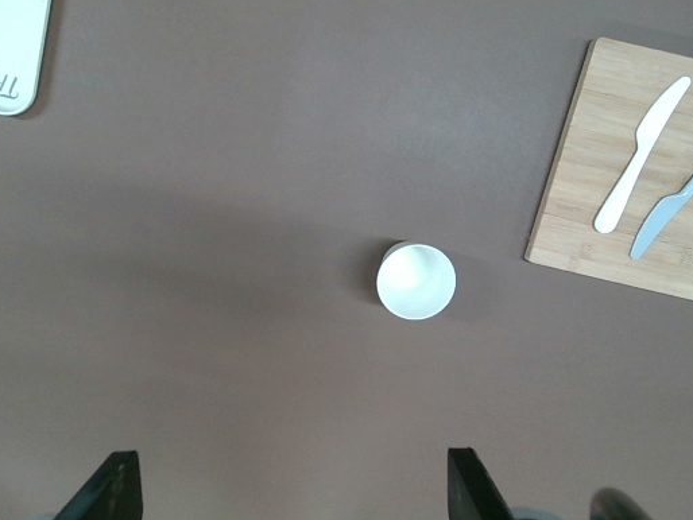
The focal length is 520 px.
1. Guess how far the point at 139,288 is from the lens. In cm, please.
59.9
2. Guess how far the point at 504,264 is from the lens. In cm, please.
59.5
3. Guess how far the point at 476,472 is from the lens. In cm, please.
13.2
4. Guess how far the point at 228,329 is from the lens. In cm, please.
60.8
